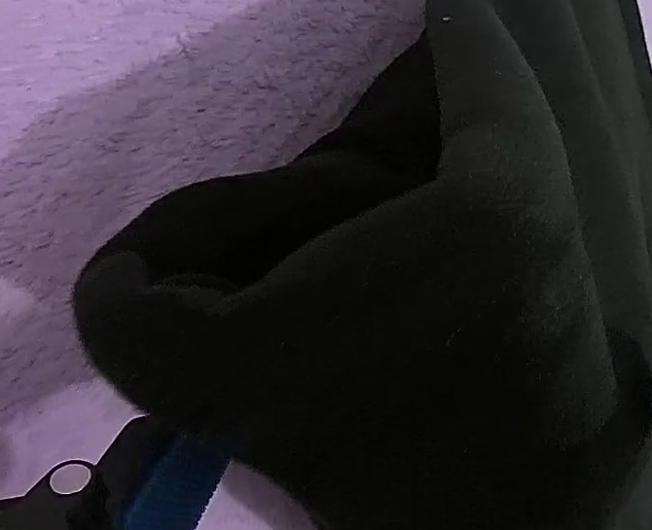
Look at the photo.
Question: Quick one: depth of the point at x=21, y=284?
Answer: 13.9 centimeters

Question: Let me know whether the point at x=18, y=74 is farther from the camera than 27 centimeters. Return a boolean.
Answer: false

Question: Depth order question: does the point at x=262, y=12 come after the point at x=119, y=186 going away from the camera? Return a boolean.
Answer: true

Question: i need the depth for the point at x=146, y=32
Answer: 15.9 centimeters

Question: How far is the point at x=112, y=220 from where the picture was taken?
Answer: 15.6 centimeters

